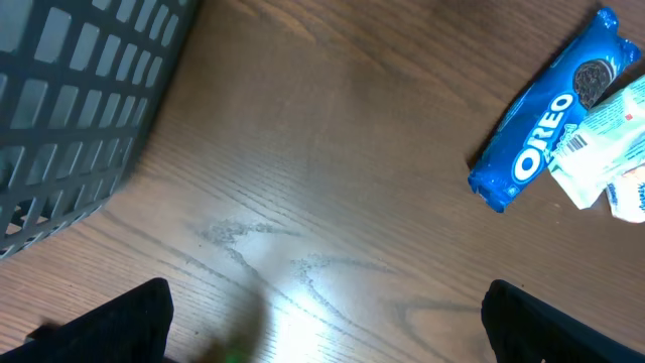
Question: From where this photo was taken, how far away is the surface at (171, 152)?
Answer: 0.329 m

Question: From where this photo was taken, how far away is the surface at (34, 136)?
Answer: 0.172 m

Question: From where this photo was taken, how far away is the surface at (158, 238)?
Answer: 0.342 m

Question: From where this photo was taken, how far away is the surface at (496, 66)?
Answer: 0.316 m

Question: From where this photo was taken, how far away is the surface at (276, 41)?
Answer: 0.314 m

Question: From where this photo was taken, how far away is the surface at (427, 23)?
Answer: 0.311 m

